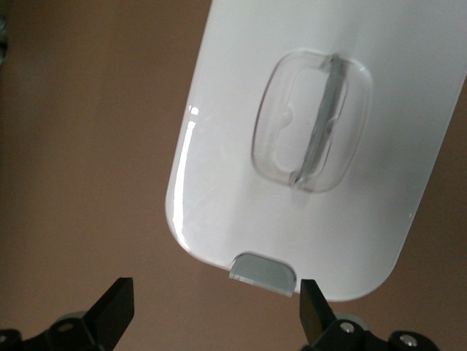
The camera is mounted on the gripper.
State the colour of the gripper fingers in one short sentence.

The gripper fingers are black.

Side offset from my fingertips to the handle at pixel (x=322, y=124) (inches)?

right by 3.5

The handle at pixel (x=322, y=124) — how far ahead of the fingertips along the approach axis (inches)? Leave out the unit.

4.2

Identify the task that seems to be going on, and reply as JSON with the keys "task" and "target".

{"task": "approaching a container lid, possibly to open or lift it", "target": "white lid with a clear raised handle"}

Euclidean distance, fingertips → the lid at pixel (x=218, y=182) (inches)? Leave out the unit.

5.2

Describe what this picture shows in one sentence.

A glossy white lid with a clear handle section and a grey tab on its edge sits over a plain brown surface, with two black gripper fingers at the bottom of the view.

